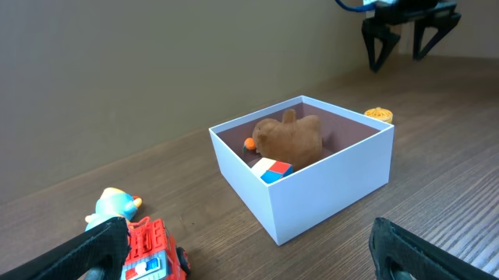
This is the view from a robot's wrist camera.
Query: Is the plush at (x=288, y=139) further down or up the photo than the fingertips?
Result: up
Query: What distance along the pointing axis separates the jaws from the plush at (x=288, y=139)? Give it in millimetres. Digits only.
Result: 282
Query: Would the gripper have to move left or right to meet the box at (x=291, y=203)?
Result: right
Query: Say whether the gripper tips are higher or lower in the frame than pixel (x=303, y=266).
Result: higher
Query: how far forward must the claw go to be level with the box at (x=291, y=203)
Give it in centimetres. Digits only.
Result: 14.5
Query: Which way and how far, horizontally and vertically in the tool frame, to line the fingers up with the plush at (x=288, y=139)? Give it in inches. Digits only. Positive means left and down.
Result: [-2.3, +3.9]
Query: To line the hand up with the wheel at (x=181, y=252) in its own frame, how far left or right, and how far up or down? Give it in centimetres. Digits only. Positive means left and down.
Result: [+7.5, +15.9]
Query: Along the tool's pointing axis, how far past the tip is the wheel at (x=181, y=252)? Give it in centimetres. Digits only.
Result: 12.3
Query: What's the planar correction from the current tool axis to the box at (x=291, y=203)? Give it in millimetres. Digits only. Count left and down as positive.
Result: [-46, +109]
